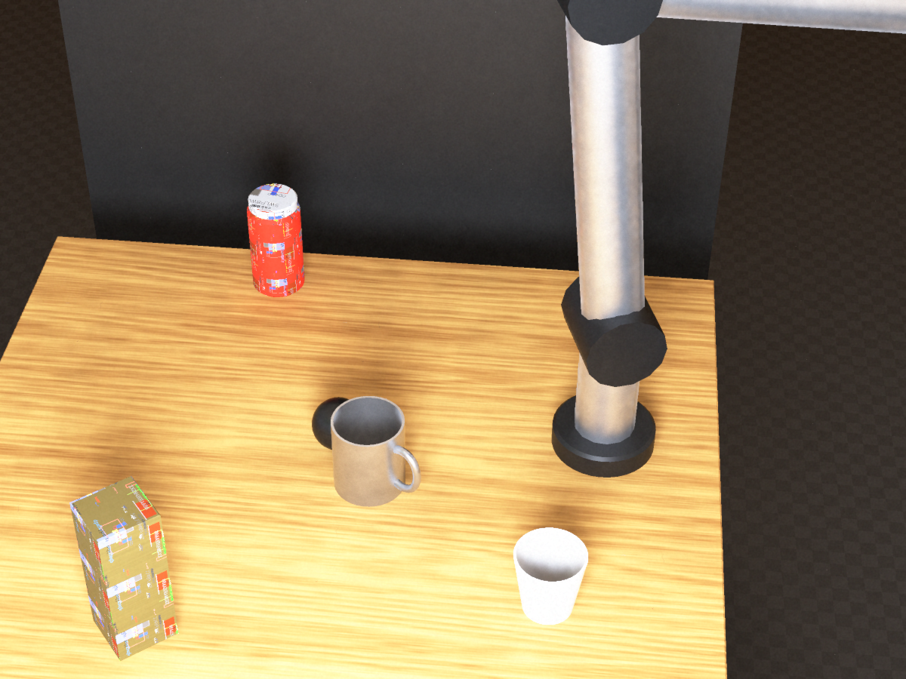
(1) What's the distance to the mug near (374, 463) from the camera position? Tell me briefly.
Solution: About 1.98 m from the camera.
(2) How far are the jar near (275, 240) and the cup near (549, 564) from each other? Tell me briefly.
Solution: Roughly 0.63 m in a straight line.
(3) If I'm looking through this camera, how far away is the jar near (275, 240)? Tell me briefly.
Solution: 2.26 m, roughly.
(4) What's the depth of pixel (172, 474) in this frame? Tell me briefly.
Solution: It's roughly 2.07 m from the lens.
(5) Need the farther of the box near (125, 566) and pixel (242, 244) from the camera. Tell me briefly.
Solution: The farther one is pixel (242, 244).
(6) the depth at pixel (719, 11)? Tell me briefly.
Solution: Approximately 1.69 m.
(7) Where along the depth axis is the cup near (549, 564), counting from the camera? Tell me briefly.
Solution: Maybe 1.91 m.
